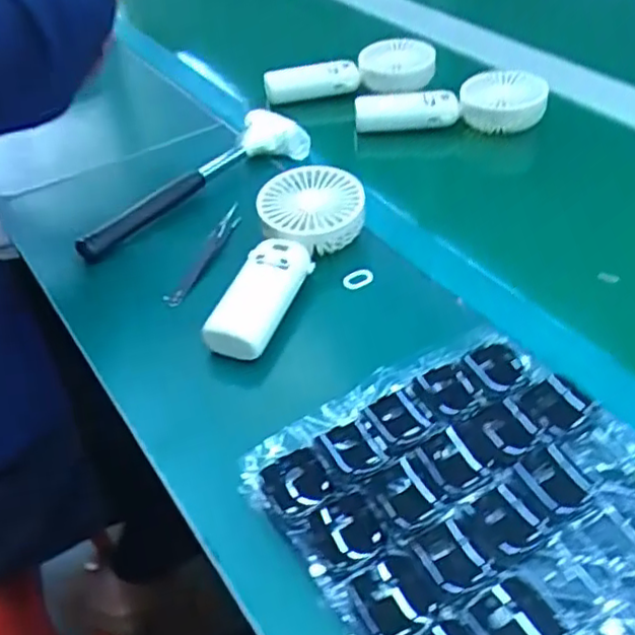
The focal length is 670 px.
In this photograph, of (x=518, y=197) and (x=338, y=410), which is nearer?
(x=338, y=410)

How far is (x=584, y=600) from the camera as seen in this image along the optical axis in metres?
0.316

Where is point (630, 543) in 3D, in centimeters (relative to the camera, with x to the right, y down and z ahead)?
(15.7, 11.3, 33.4)

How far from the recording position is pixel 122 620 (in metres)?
0.876

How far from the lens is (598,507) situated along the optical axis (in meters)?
0.350

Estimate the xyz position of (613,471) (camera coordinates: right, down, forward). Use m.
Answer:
(0.162, 0.084, 0.366)

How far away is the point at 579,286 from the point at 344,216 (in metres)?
0.363

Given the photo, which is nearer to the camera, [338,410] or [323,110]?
[338,410]

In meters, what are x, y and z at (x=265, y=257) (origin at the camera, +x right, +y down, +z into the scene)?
(-0.039, -0.045, 0.493)

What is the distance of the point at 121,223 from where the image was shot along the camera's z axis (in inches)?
30.00

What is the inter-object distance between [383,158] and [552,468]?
0.429 metres

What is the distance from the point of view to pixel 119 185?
0.689 m

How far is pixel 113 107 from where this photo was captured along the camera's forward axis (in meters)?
0.865

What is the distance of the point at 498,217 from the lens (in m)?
0.744

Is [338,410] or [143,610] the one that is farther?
[143,610]

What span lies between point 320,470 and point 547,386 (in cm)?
15.0

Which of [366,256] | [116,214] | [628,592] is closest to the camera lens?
[628,592]

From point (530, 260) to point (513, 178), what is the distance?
100 millimetres

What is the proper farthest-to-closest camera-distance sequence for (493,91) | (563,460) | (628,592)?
1. (493,91)
2. (563,460)
3. (628,592)

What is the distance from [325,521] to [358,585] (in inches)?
1.50

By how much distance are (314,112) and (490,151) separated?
0.666 feet

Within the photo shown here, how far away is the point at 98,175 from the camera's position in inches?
26.89

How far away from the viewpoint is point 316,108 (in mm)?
759
